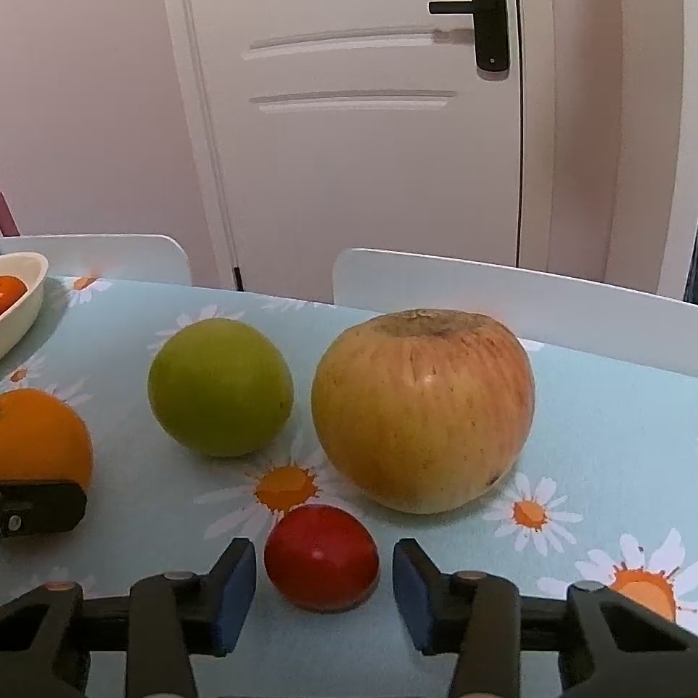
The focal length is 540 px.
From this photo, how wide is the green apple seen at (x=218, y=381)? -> approximately 5.5 centimetres
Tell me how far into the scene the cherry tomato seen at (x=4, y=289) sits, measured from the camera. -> approximately 32.7 centimetres
